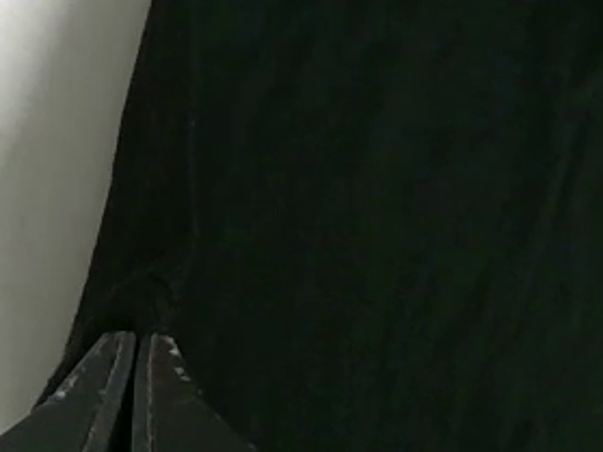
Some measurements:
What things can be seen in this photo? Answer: dark cloth, pale surface, gripper fingers
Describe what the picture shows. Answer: A very dark cloth lies over a pale surface, with the tips of two dark, worn gripper fingers at the bottom left.
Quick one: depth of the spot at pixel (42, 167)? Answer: Somewhere near 21.8 cm.
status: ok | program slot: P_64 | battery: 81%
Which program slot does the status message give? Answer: P_64
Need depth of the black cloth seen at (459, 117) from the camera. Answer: Its depth is about 33.2 cm.
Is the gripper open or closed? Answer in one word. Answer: closed
